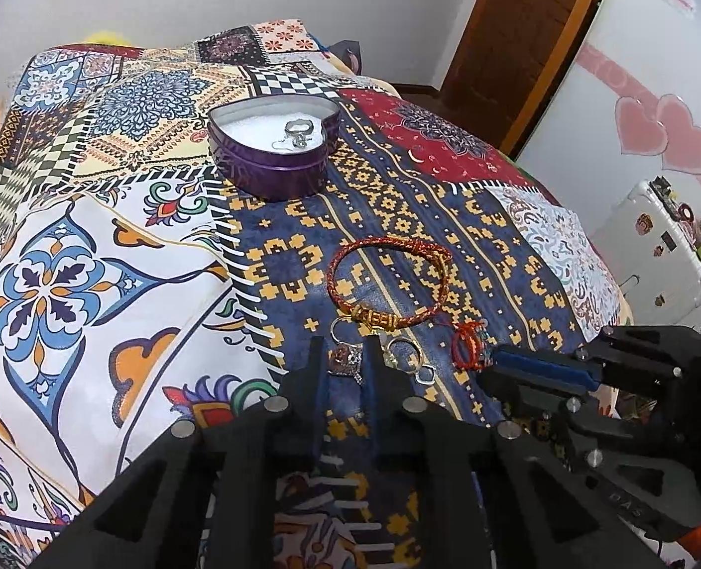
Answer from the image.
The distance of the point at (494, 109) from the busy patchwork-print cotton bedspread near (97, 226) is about 202 centimetres.
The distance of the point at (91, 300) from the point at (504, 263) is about 22 centimetres.
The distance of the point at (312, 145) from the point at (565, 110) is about 113 centimetres.
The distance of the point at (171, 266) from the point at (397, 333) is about 11 centimetres.
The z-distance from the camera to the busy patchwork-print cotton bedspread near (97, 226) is 12 centimetres.
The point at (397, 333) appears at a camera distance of 14 centimetres.
